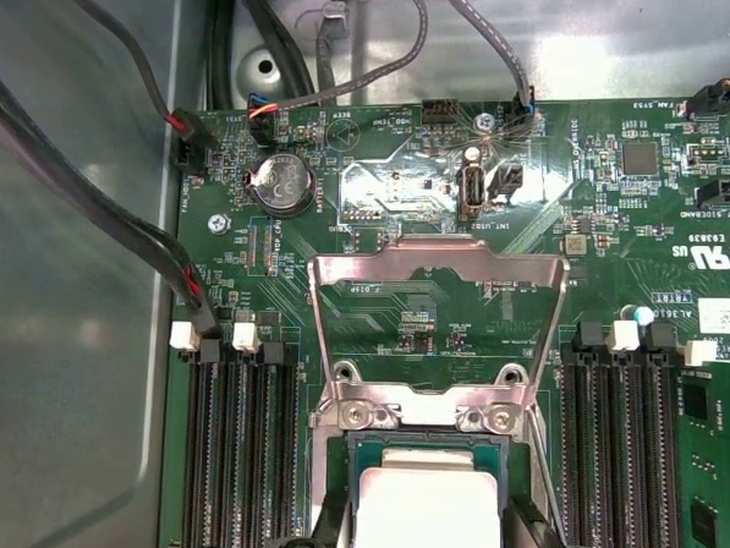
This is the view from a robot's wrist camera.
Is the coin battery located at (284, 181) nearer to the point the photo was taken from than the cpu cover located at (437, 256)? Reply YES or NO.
NO

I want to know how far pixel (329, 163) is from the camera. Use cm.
17 centimetres

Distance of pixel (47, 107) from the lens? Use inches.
5 inches

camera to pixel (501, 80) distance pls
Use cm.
19 centimetres

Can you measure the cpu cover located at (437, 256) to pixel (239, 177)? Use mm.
96 millimetres

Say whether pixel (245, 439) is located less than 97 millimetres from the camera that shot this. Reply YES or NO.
NO

